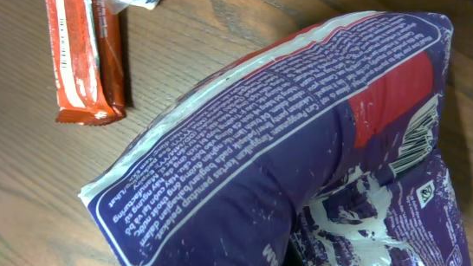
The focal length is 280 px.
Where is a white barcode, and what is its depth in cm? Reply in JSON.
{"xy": [417, 146], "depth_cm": 8.8}
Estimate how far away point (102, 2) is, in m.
0.151
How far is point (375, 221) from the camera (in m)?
0.087
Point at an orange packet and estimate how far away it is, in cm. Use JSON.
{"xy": [83, 25], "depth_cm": 15.3}
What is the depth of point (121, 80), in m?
0.171
